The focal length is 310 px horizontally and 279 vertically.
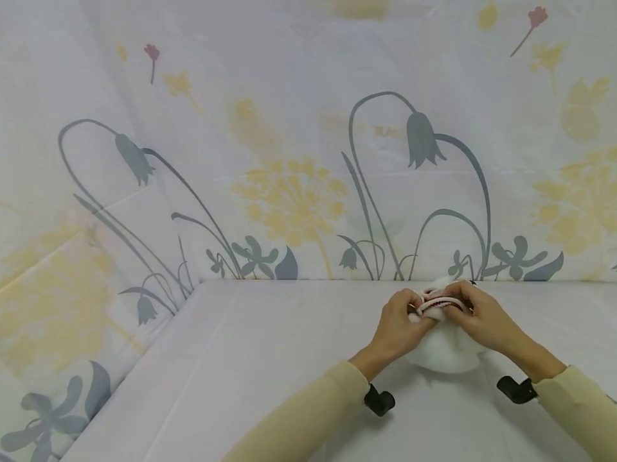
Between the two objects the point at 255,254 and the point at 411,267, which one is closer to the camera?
the point at 411,267

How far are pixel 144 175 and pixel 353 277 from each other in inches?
20.79

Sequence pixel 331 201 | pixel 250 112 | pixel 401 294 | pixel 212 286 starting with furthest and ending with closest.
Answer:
pixel 212 286 > pixel 331 201 > pixel 250 112 > pixel 401 294

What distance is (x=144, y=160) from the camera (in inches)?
26.45

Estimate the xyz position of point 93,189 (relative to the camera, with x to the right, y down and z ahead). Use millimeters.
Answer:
(-367, -79, 581)

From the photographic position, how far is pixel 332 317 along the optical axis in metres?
0.683

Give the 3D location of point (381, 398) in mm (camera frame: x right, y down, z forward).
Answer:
(104, 266, 435)

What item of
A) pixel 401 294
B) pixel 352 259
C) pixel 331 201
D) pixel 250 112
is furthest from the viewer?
pixel 352 259

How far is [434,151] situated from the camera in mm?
551

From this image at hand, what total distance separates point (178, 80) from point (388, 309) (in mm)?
571

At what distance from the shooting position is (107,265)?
0.602m

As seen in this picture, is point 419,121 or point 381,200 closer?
point 419,121

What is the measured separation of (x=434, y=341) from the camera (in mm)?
501

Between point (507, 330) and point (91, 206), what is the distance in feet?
2.266

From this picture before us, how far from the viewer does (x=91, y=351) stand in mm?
556

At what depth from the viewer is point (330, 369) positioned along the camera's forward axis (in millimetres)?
423

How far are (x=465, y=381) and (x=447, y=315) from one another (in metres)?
0.136

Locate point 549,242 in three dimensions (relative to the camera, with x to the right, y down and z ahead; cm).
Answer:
(50.0, 2.6, 59.3)

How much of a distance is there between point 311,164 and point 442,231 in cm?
32.1

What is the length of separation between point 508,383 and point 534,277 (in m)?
0.374

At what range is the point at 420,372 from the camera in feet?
1.714

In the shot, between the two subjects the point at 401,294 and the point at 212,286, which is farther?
the point at 212,286

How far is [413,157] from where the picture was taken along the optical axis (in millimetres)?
565
